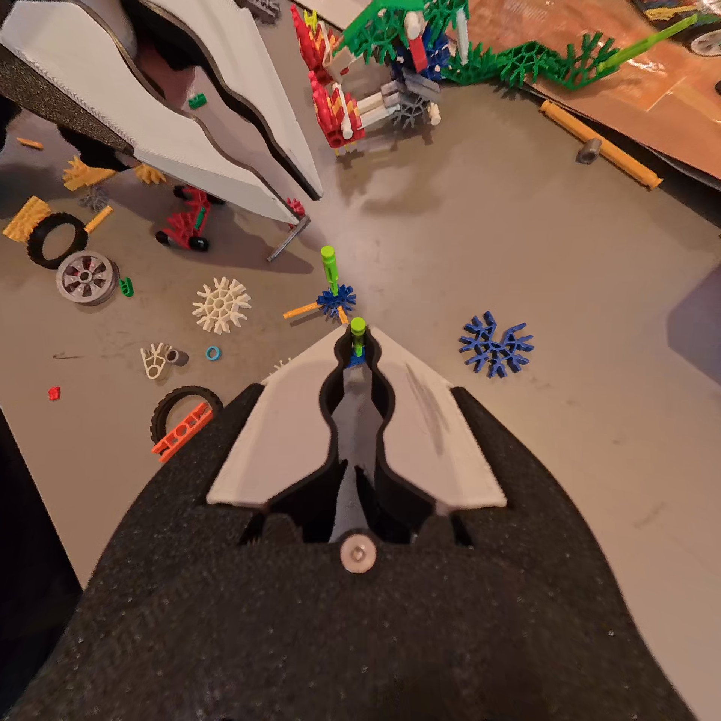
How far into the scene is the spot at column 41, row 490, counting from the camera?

19.0 cm

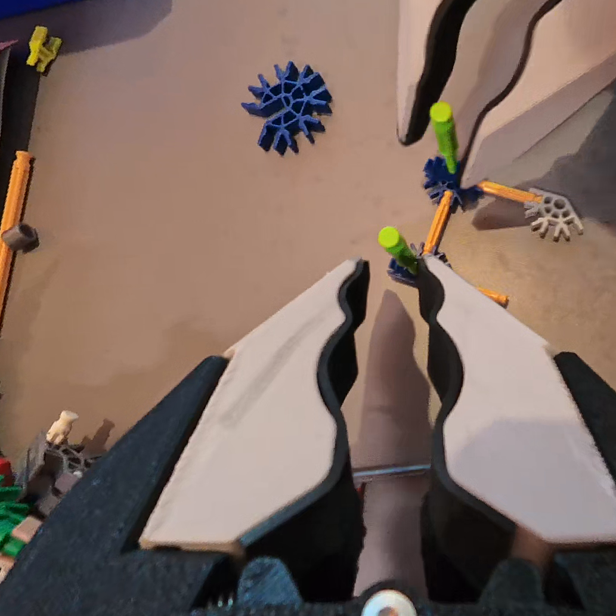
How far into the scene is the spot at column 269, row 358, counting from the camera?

9.8 cm

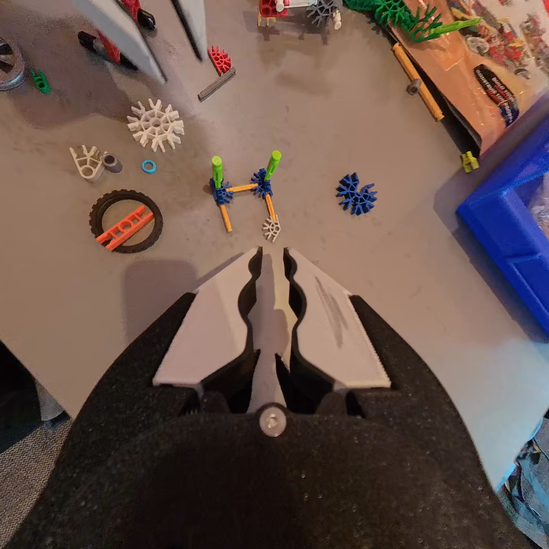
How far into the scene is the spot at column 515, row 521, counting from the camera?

108.8 cm

